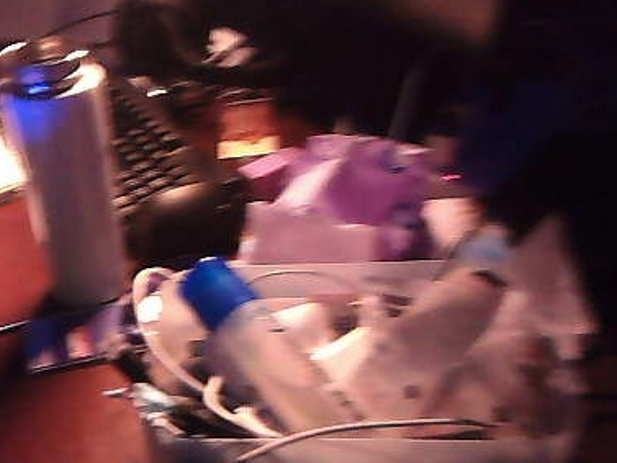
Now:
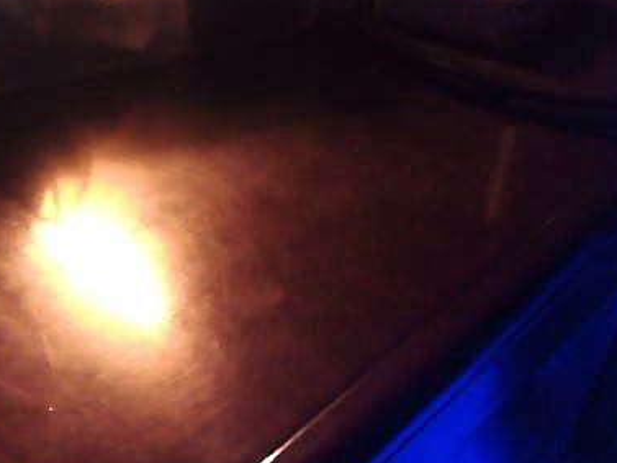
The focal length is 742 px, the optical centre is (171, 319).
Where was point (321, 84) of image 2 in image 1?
out of view
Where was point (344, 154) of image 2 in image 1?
out of view
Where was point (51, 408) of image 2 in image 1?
out of view
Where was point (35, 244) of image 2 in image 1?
out of view
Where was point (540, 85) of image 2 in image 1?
out of view
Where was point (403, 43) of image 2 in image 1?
out of view
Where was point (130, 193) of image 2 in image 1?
out of view
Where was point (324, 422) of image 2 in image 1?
out of view
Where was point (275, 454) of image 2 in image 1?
out of view
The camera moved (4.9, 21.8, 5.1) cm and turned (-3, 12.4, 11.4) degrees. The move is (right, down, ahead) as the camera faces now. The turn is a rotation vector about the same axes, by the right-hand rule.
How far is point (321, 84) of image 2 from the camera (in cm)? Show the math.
In image 1: out of view, so can't triangulate
Depth by eye ≈ 35.4 cm
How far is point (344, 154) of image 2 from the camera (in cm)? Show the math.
In image 1: out of view, so can't triangulate
Depth by eye ≈ 30.9 cm
